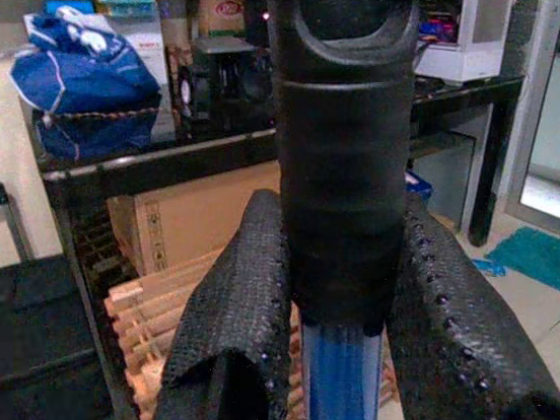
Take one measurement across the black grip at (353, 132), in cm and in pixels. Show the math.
True span ≈ 2.4 cm
Endpoints: (278, 132), (408, 132)
Span in the image = 408 - 278 = 130 px
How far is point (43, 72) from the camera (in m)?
0.95
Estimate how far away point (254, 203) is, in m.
0.10
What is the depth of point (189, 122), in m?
0.88
